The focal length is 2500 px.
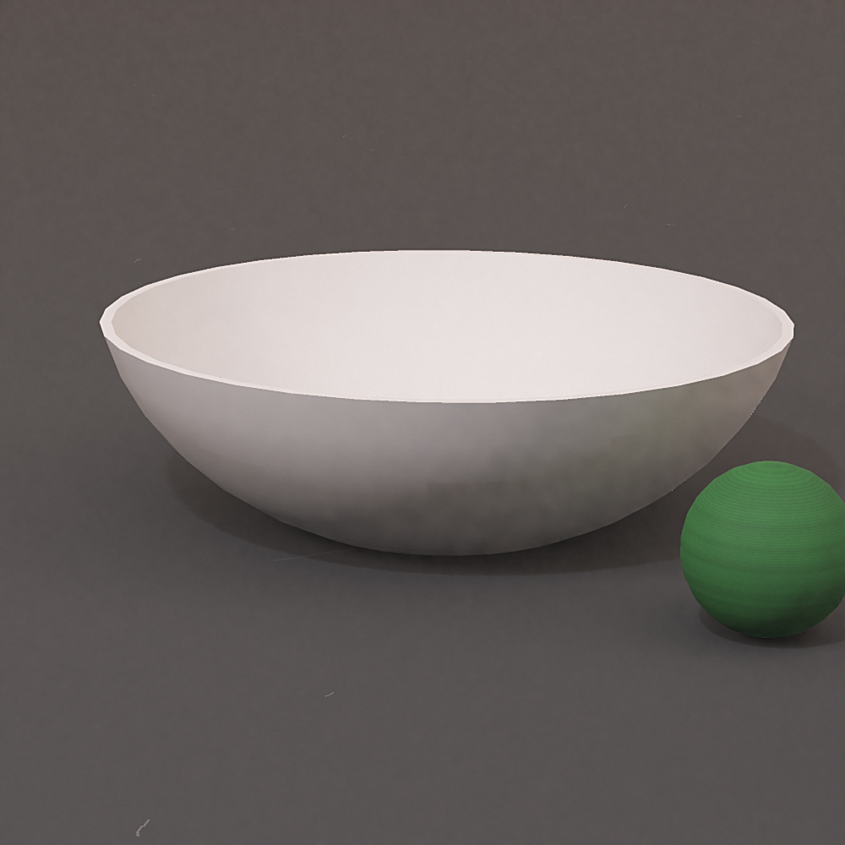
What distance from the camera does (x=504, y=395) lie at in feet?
2.412

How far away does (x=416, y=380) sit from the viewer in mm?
740

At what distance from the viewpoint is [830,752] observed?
0.516 metres

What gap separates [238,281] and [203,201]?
422mm

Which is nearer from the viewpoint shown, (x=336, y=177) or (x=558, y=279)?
(x=558, y=279)

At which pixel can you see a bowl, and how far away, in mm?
(446, 351), 745 mm

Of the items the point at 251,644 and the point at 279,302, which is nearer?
the point at 251,644

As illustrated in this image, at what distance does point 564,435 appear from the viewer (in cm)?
58.7

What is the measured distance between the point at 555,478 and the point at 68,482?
0.168 meters

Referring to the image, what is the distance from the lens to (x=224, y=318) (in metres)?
0.721

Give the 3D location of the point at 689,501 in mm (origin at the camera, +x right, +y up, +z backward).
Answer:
(74, -22, -689)

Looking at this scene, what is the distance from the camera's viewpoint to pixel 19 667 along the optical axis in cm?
55.9

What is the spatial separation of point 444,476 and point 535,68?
1.080 metres

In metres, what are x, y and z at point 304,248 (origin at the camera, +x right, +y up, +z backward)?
(-0.049, 0.073, -1.037)

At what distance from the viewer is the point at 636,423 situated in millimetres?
594

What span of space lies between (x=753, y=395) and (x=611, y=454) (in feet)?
0.164

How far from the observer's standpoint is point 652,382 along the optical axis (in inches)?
28.14

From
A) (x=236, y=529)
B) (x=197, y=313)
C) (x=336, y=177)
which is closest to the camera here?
(x=236, y=529)
